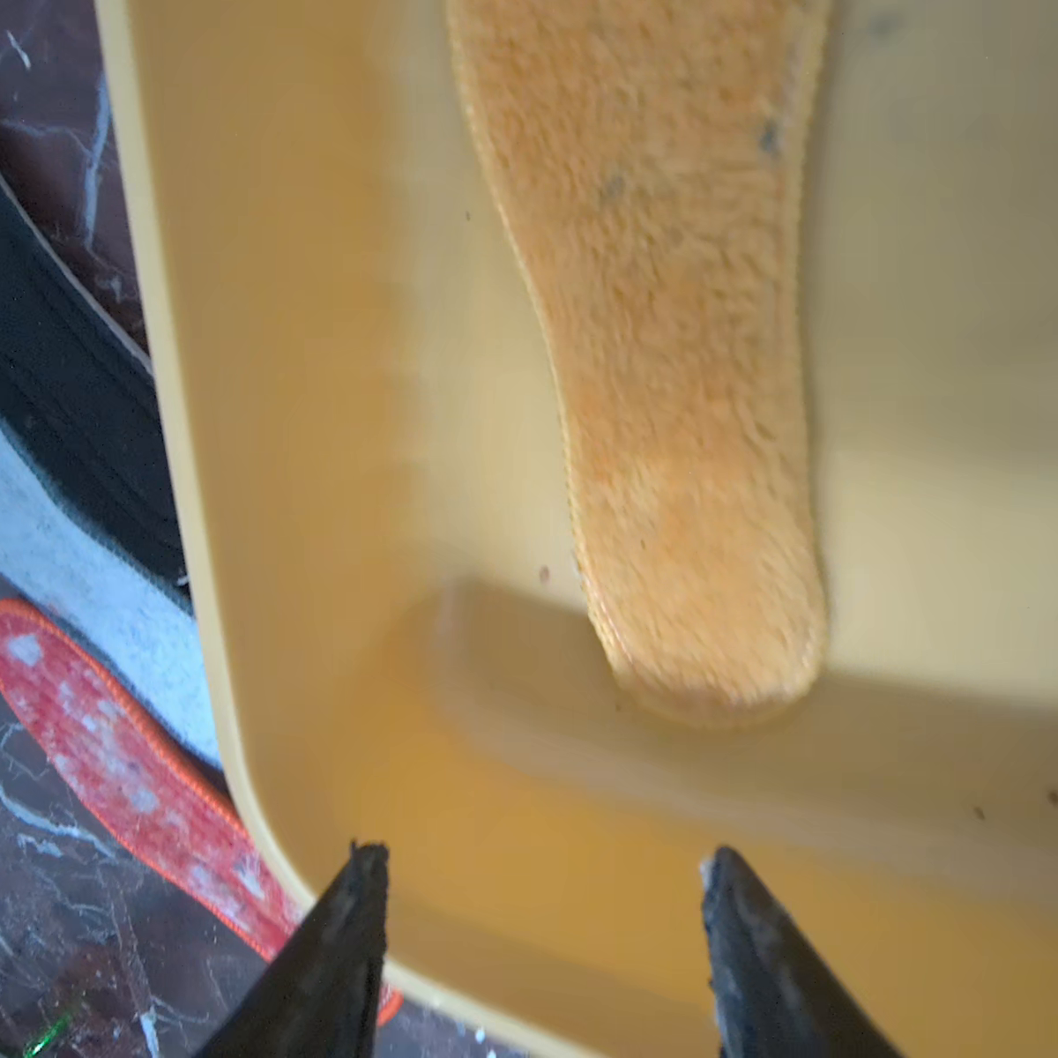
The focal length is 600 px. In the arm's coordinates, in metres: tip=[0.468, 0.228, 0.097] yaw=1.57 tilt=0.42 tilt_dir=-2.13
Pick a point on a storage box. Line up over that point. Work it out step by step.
Storage box: pixel (282, 458)
Spot straight below the gripper: (633, 673)
Offset right in the image ~ -0.069 m
Offset up in the image ~ 0.055 m
Image right, in the arm's axes = (cos(yaw), sin(yaw)) = (cos(1.57), sin(1.57)) = (0.001, 1.000)
Image up, in the arm's axes = (-sin(yaw), cos(yaw)) = (-1.000, 0.001)
Move = offset right * image right + offset up * image up = -0.069 * (0.001, 1.000) + 0.055 * (-1.000, 0.001) = (-0.055, -0.069) m
Goal = tip + move = (0.468, 0.228) + (-0.055, -0.069) = (0.413, 0.159) m
Length of the move = sqrt((-0.055)**2 + (-0.069)**2) = 0.088 m
Lined up already (within 0.02 m)? 0.088 >= 0.02, so no
